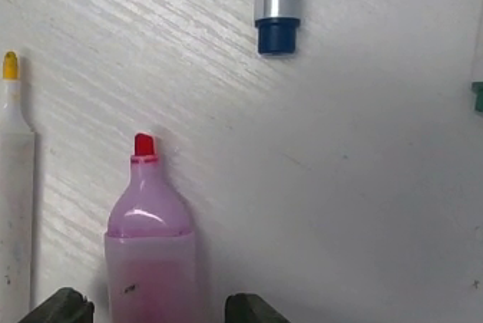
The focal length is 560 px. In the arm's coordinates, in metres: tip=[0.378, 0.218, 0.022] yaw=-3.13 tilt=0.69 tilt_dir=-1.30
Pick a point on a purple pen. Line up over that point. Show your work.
Purple pen: at (155, 295)
Where the gripper would land: (156, 304)
Error right in the picture ≈ 0.001 m
Error up in the picture ≈ 0.004 m
Picture right, in the arm's axes = (cos(yaw), sin(yaw)) = (cos(-3.13), sin(-3.13)) = (-1.000, -0.012)
Picture up, in the arm's axes = (-sin(yaw), cos(yaw)) = (0.012, -1.000)
Move = error right · picture right + error up · picture up = 0.001 · (-1.000, -0.012) + 0.004 · (0.012, -1.000) = (-0.001, -0.004) m
Goal = tip + move = (0.378, 0.218) + (-0.001, -0.004) = (0.377, 0.214) m
Length of the move = √((-0.001)² + (-0.004)²) = 0.004 m
Already lined up (within 0.02 m)? 0.004 < 0.02, so yes
